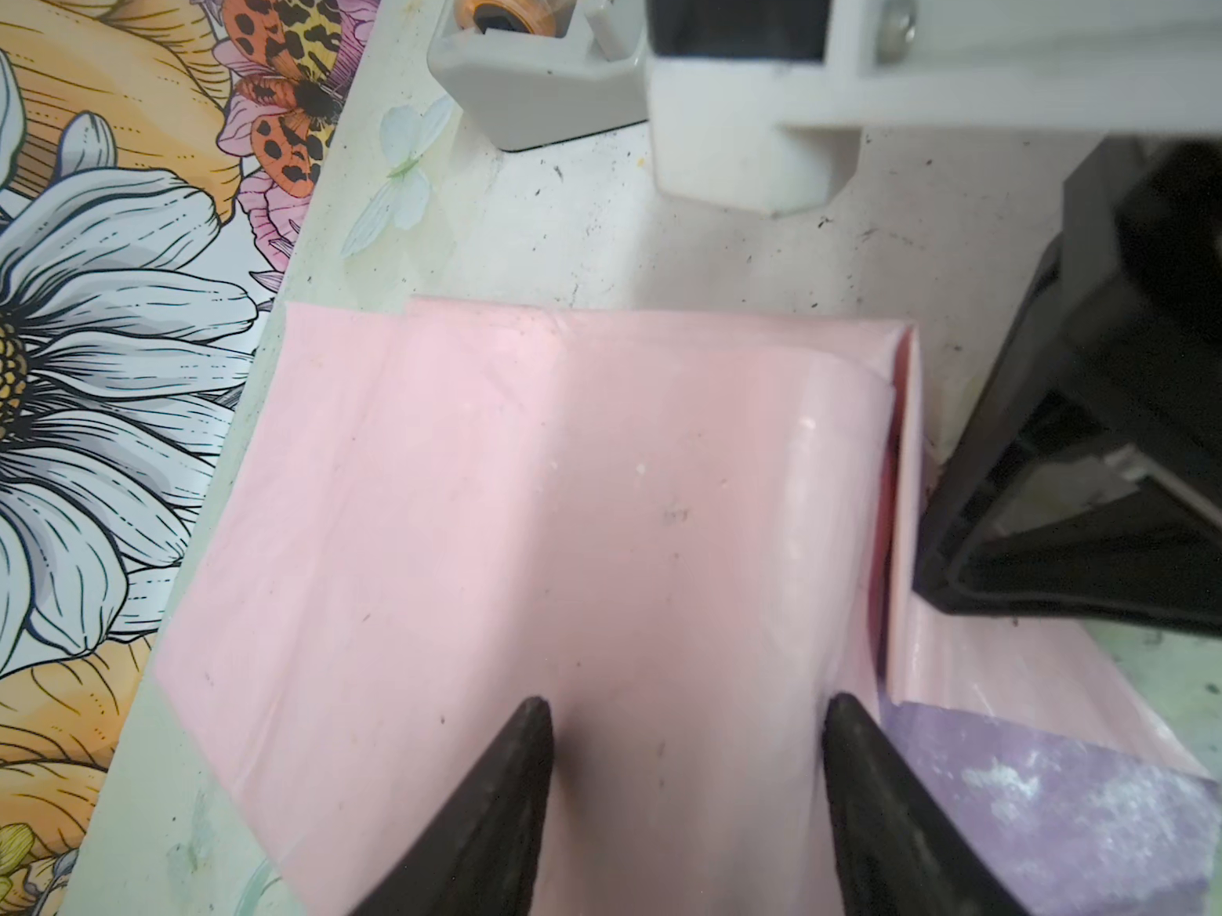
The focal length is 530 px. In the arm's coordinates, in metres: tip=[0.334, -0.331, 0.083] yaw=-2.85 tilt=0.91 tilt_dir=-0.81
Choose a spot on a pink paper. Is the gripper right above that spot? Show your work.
Pink paper: at (564, 506)
Where the gripper would land: (685, 733)
Offset right in the picture ≈ -0.021 m
Offset up in the picture ≈ 0.039 m
Picture right, in the arm's axes = (cos(yaw), sin(yaw)) = (cos(-2.85), sin(-2.85)) = (-0.958, -0.287)
Picture up, in the arm's axes = (-sin(yaw), cos(yaw)) = (0.287, -0.958)
Move = offset right · picture right + offset up · picture up = -0.021 · (-0.958, -0.287) + 0.039 · (0.287, -0.958) = (0.031, -0.031) m
New position = tip + move = (0.334, -0.331) + (0.031, -0.031) = (0.365, -0.362) m
Length of the move = √(0.031² + (-0.031)²) = 0.044 m
Lined up (within 0.02 m)? 0.044 ≥ 0.02, so no
